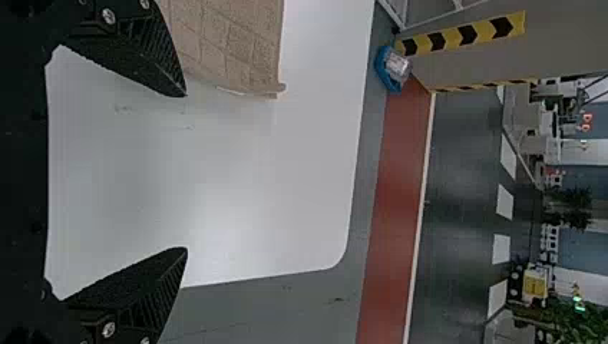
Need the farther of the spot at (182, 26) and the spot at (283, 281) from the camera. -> spot at (283, 281)
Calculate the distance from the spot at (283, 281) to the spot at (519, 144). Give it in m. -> 7.4
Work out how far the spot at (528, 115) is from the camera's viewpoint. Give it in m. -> 5.9
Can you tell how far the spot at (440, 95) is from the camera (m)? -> 3.1
